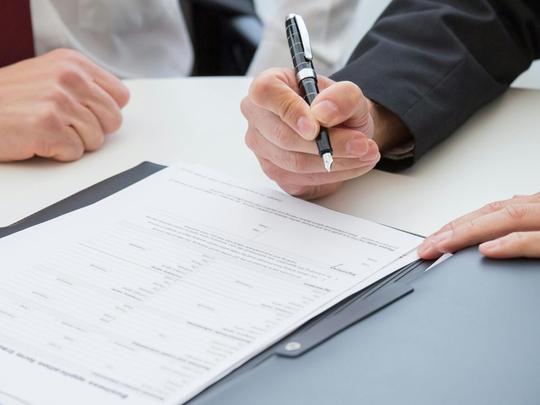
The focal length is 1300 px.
Input: The application form near (131, 299) or the black fountain pen near (307, 77): which one is farther away from the camera?
Output: black fountain pen
Input: Quick one: pixel (489, 251) nearer the lens than pixel (11, 139)? True or false?
Output: True
Input: What's the depth to pixel (392, 325) (centimeters)? Just the number.
Output: 67.9
Input: What's the distance from my viewpoint to pixel (362, 390) (centimeters)? Just the number.
Output: 63.0
Input: What distance separates the black fountain pen near (307, 77) from the application form near (131, 299) (centimeters)? Just the number.
Output: 21.0
